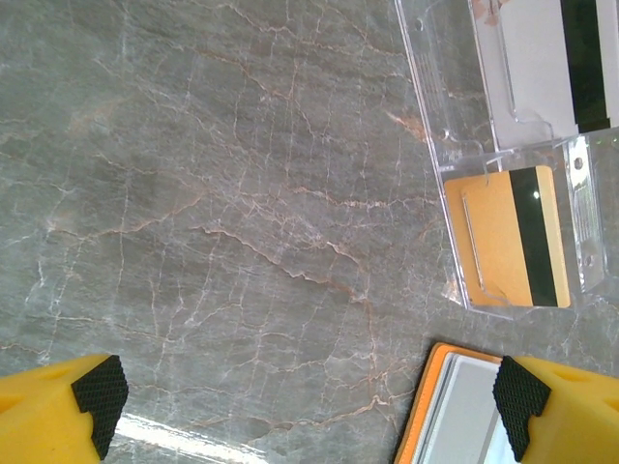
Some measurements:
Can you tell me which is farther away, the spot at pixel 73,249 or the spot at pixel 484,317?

the spot at pixel 484,317

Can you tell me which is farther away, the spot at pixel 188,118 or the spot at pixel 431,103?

the spot at pixel 431,103

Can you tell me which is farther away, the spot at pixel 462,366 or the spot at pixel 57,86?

the spot at pixel 462,366

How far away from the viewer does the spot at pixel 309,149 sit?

19.1 cm

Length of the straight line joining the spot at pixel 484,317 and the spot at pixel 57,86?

27.4 cm

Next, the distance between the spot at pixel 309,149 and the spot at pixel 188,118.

6.0 cm

